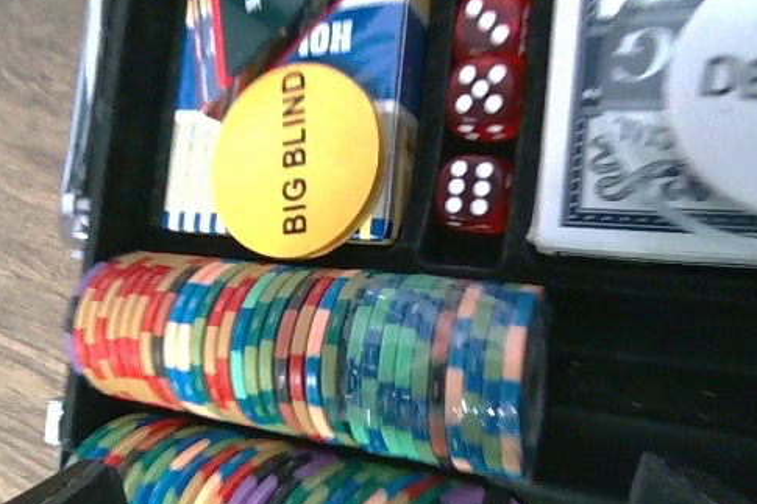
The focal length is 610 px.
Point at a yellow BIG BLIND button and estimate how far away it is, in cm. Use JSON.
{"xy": [298, 152], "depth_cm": 14.4}
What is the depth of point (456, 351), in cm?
11.4
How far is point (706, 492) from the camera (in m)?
0.078
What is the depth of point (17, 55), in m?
0.231
